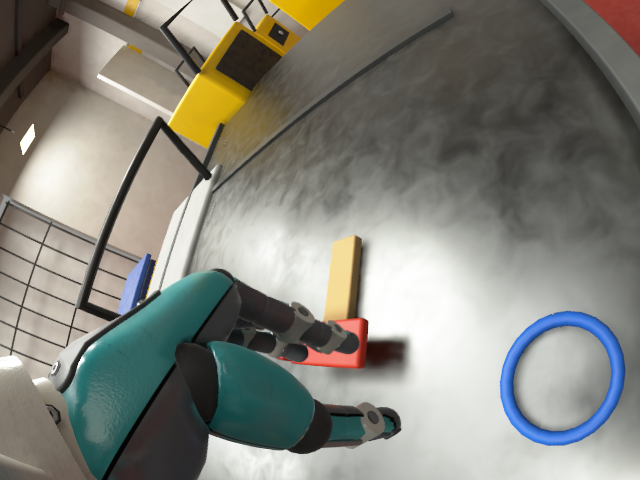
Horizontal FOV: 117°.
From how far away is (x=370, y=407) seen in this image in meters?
0.08

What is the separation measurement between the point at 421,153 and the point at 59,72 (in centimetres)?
727.4

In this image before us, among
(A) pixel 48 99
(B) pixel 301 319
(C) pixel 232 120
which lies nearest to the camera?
(B) pixel 301 319

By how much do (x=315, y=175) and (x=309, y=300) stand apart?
286 millimetres

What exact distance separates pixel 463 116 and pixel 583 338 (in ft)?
1.13

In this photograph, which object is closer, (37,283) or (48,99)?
(37,283)

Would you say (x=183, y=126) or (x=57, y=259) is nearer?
(x=183, y=126)

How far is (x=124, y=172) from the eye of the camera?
4.94 metres

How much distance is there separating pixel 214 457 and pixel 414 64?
94.9 centimetres

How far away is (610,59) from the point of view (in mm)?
205

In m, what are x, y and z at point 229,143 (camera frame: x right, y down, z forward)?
(-0.456, -0.487, 1.485)

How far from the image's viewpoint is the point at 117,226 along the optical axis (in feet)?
15.35

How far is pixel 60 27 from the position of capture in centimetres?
305.1

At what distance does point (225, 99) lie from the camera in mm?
1638

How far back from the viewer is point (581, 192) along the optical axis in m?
0.24

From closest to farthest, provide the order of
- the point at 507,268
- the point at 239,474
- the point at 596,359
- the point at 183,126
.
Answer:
the point at 596,359 < the point at 507,268 < the point at 239,474 < the point at 183,126

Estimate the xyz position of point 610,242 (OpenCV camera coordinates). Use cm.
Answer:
(27.5, 0.2, 20.7)

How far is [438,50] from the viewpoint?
50.8 cm

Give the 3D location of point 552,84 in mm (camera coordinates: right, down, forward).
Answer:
(309, -207, 300)

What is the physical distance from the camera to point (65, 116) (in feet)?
13.81

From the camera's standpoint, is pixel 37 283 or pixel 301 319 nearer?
pixel 301 319

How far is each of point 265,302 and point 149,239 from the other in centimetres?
581.4

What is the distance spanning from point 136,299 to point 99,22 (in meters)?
4.39
